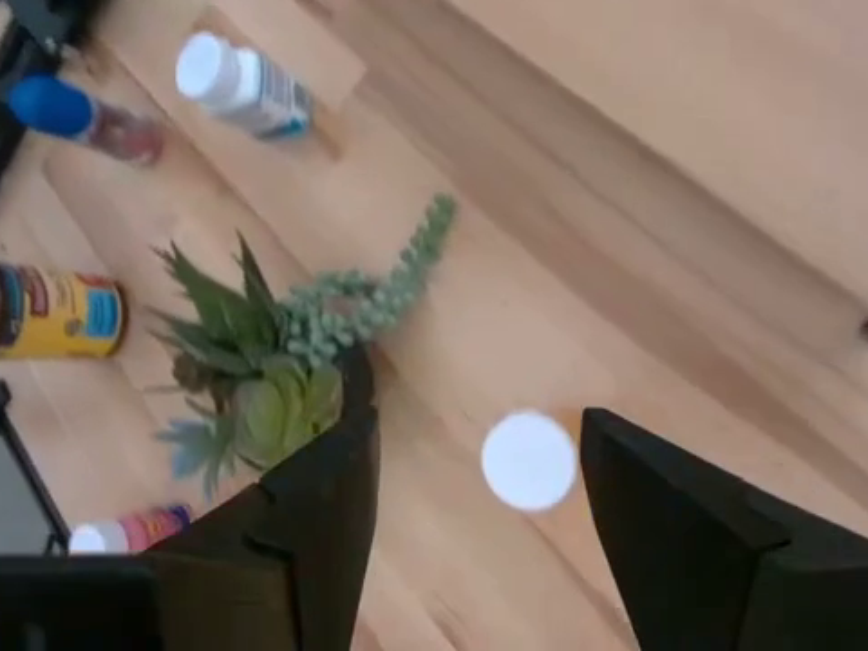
Comparing how far the white cap near (530, 451) and the yellow-labelled dark bottle near (4, 310) are from the camera, the farther is the yellow-labelled dark bottle.
The span of the white cap near (530, 451) from edge to edge is 4 centimetres.
Width-wise, the white-capped bottle near (228, 78) comes in at 5 centimetres.
